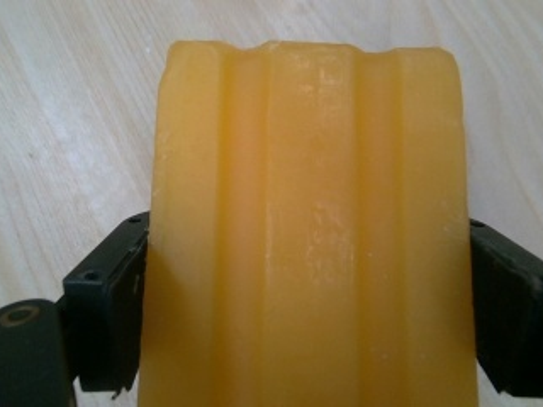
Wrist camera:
Input: what's the real distance the spot at pixel (236,223) to the yellow-orange block at (306,229)
[millimeters] No need to be exact. Digits only.
Output: 15
Input: How far into the scene is the yellow-orange block at (306,229), counting from the camera in millimeters? No need to be exact. Digits only.
Output: 76
Input: What distance is the spot at pixel (250,336) from the camera at in millimeters? No need to be exact. Digits only.
Output: 74
Input: How far does the spot at pixel (50,41) lie from the point of view of this shot in millimeters? No need to be exact. Digits only.
Output: 143
Input: Estimate the distance between the camera and the spot at pixel (462,155). [millimeters] No need to be exact. Digits only.
Output: 81
